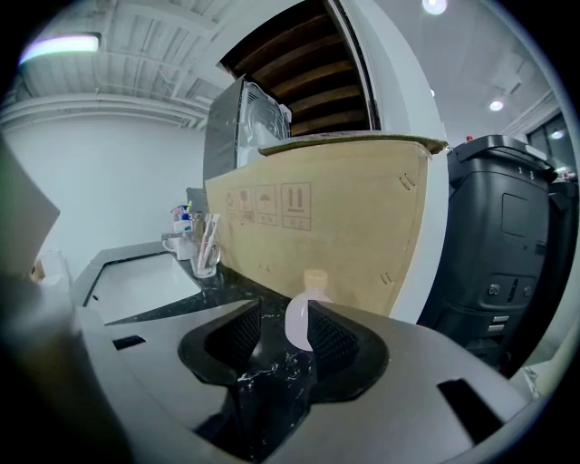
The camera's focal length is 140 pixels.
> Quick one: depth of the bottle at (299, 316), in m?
0.179 meters.
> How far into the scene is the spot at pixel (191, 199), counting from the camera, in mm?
1910 millimeters.
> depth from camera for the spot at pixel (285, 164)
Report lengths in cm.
19.3 centimeters.
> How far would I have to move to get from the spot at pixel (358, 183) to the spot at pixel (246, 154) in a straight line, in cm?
81.3 centimeters.
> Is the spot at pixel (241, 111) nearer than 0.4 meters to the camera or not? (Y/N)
N.
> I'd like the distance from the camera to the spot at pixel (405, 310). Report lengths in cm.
30.0 centimeters.
